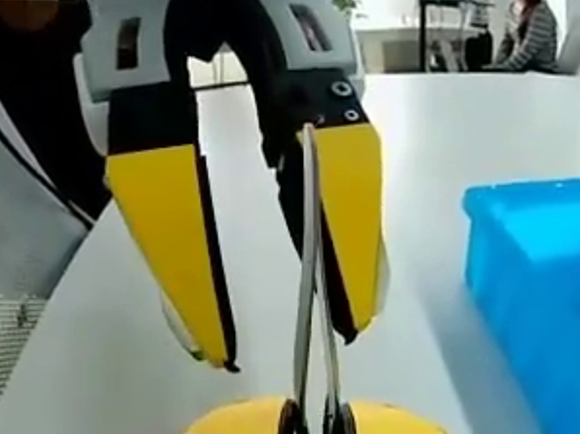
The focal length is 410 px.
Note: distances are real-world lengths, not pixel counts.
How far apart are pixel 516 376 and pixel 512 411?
0.018 meters

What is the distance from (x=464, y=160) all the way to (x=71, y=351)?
0.354 meters

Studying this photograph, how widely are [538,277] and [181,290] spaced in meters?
0.124

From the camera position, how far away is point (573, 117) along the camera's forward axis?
46.4 centimetres

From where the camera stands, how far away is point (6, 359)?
20.1 centimetres

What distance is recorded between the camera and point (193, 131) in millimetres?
92

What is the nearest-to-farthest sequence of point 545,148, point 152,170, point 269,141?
point 152,170 < point 269,141 < point 545,148

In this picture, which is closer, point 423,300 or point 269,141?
point 269,141

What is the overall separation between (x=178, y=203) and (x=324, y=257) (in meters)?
0.034

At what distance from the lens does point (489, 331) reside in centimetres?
17.8

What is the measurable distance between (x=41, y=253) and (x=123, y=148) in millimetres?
237

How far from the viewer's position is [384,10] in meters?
3.676

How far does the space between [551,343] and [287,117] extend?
0.120 metres

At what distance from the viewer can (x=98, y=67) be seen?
10.0 centimetres

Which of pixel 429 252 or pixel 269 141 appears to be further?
pixel 429 252

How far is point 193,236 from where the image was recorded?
8.4cm

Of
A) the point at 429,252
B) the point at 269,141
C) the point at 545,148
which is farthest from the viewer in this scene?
the point at 545,148

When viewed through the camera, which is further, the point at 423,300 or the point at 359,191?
the point at 423,300

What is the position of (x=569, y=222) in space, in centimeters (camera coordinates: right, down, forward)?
(16.2, 0.3, 20.0)

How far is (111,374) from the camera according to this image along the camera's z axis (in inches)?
7.08

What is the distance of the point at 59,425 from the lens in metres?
0.151

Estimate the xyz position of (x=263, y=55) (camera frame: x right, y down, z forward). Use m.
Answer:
(-0.008, -0.047, 0.114)

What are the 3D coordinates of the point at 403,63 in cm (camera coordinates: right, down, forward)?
(77.1, -106.4, 261.4)
